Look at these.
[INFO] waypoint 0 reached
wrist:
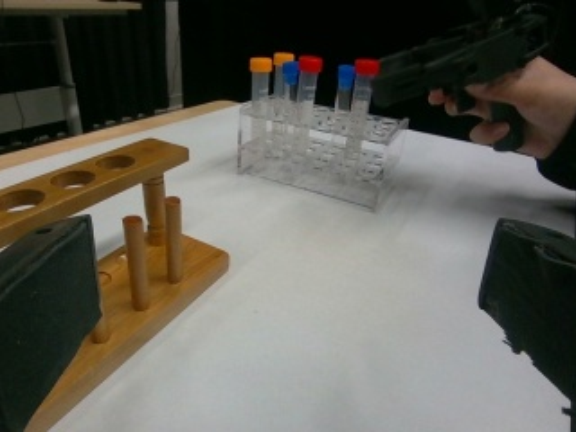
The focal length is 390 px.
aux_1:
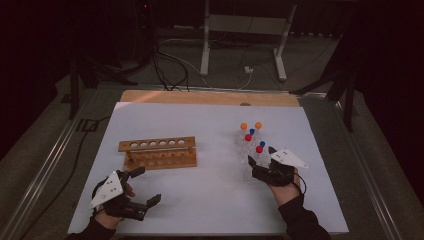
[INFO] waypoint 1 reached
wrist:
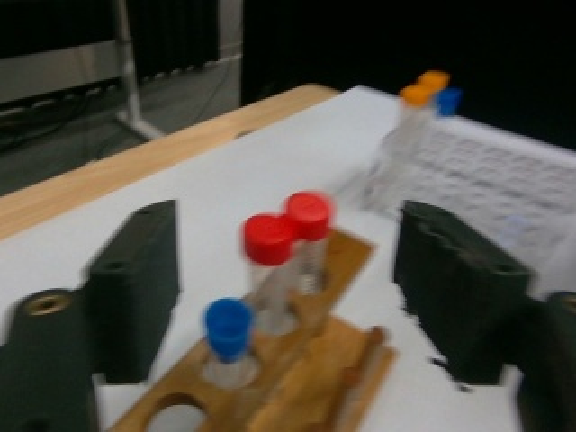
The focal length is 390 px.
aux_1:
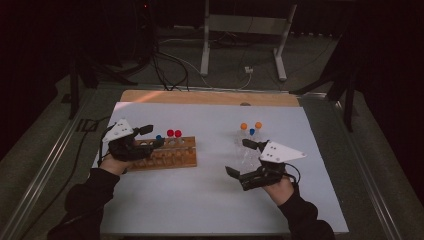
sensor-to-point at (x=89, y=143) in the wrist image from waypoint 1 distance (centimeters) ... 167.0
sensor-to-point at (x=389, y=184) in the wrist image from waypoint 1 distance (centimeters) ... 37.0
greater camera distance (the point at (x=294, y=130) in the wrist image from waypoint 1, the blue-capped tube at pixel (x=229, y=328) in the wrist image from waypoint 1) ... point at (x=294, y=130) in the wrist image from waypoint 1
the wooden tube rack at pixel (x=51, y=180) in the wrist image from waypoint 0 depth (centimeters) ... 19.2
